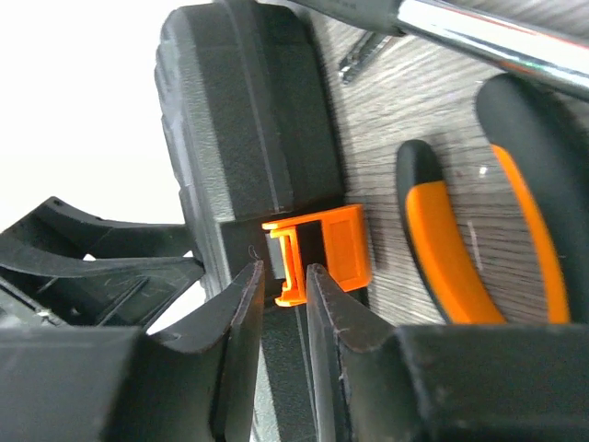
On a slide of this picture viewed from its printed side, which way from the orange latch at (331, 244) is the chrome shaft at (488, 37), right or left?

right

If you widened the canvas to add room next to the chrome shaft at (488, 37) on the side away from the orange latch at (331, 244), which edge would you extend, right or left?

right

Leaving out the nearer of the chrome shaft at (488, 37) and the orange latch at (331, 244) to the camera, is the chrome shaft at (488, 37) the one left?

no

